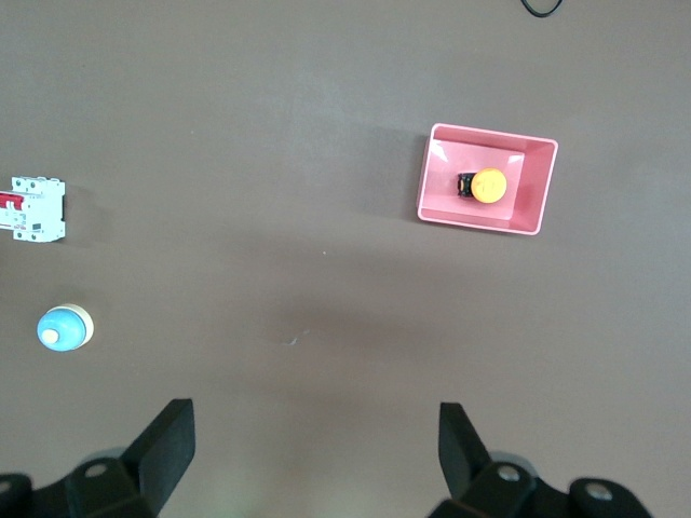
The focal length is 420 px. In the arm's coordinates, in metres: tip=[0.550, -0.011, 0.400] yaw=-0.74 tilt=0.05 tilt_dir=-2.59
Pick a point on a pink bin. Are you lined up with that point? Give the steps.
Pink bin: at (457, 148)
Going straight down, the gripper lands at: (341, 254)
Error right in the picture: about 0.149 m
Error up in the picture: about 0.138 m
Picture right, in the arm's axes = (cos(yaw), sin(yaw)) = (cos(-0.74), sin(-0.74)) = (0.738, -0.674)
Picture up, in the arm's axes = (-sin(yaw), cos(yaw)) = (0.674, 0.738)
Move = error right * picture right + error up * picture up = 0.149 * (0.738, -0.674) + 0.138 * (0.674, 0.738) = (0.203, 0.001) m
Goal = tip + move = (0.550, -0.011) + (0.203, 0.001) = (0.753, -0.010) m
Length of the move = sqrt(0.203^2 + 0.001^2) = 0.203 m
Lined up (within 0.02 m)? 0.203 >= 0.02, so no
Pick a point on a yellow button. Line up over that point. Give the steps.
Yellow button: at (488, 186)
Going straight down, the gripper lands at: (341, 254)
Error right in the picture: about 0.165 m
Error up in the picture: about 0.089 m
Picture right, in the arm's axes = (cos(yaw), sin(yaw)) = (cos(-0.74), sin(-0.74)) = (0.738, -0.674)
Picture up, in the arm's axes = (-sin(yaw), cos(yaw)) = (0.674, 0.738)
Move = error right * picture right + error up * picture up = 0.165 * (0.738, -0.674) + 0.089 * (0.674, 0.738) = (0.182, -0.046) m
Goal = tip + move = (0.550, -0.011) + (0.182, -0.046) = (0.732, -0.057) m
Length of the move = sqrt(0.182^2 + (-0.046)^2) = 0.188 m
Already lined up (within 0.02 m)? 0.188 >= 0.02, so no
